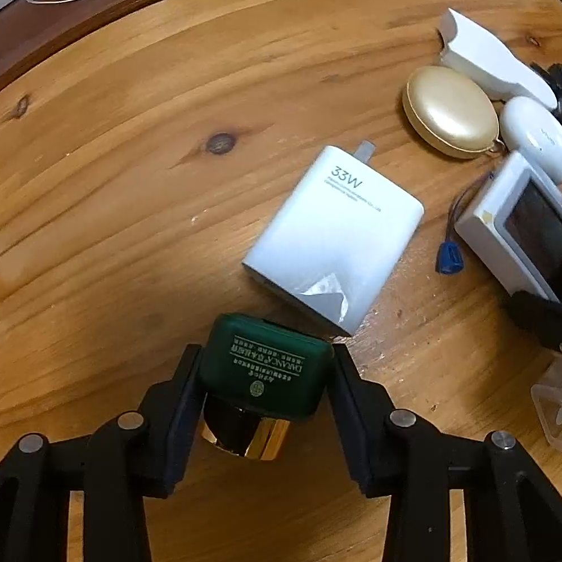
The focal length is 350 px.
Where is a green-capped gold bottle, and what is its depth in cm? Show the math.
Pixel: (264, 373)
Endpoints: (199, 369), (315, 409)
Span in pixels = sqrt((315 - 199)**2 + (409 - 369)**2) = 123 px
Actual span ~ 3.6 cm
Distance = focal length * actual span / span in pixels = 350 * 3.6 / 123 = 10.2 cm
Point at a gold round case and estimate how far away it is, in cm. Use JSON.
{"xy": [448, 109], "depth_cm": 13.6}
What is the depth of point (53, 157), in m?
0.151
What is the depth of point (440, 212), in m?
0.143
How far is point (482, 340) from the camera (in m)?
0.132
